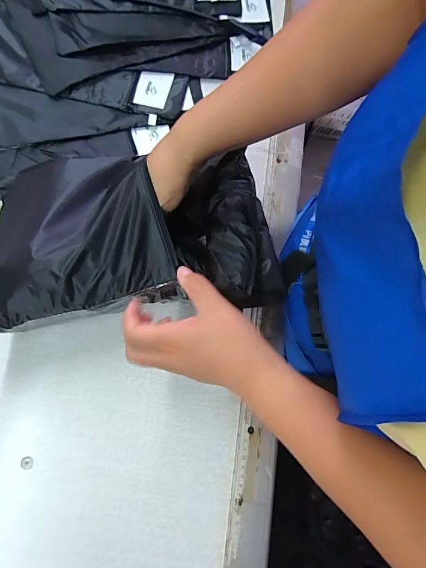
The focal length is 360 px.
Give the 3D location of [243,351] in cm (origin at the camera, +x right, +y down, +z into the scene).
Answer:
(2.1, 5.3, 28.6)

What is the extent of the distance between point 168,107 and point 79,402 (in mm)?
415

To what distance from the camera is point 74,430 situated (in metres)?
0.415

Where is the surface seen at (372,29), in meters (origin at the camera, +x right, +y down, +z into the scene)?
(0.115, -0.189, 0.274)

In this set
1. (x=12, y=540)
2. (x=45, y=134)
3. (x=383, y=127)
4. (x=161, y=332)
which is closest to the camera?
(x=383, y=127)

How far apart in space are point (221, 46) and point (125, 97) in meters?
0.177

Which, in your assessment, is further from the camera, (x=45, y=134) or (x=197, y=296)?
(x=45, y=134)

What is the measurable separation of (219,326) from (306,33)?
237 millimetres

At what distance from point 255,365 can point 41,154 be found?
414mm

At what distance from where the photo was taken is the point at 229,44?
0.553m

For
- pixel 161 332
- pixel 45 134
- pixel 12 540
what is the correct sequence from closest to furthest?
pixel 161 332, pixel 12 540, pixel 45 134

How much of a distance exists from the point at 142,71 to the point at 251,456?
54.2 cm

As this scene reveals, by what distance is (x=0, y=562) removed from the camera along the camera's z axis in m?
0.378

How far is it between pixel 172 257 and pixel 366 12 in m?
0.240

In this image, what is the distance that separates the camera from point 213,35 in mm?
544

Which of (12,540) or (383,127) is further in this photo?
(12,540)

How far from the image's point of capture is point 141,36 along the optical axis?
1.705 feet

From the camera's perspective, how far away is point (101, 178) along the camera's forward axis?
1.253 feet

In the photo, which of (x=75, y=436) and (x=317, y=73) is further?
(x=75, y=436)

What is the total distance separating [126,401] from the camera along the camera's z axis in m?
0.426

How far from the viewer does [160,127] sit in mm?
499

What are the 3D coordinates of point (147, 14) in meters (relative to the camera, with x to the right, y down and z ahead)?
(-0.104, -0.409, 0.533)

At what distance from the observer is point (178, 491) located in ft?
1.360
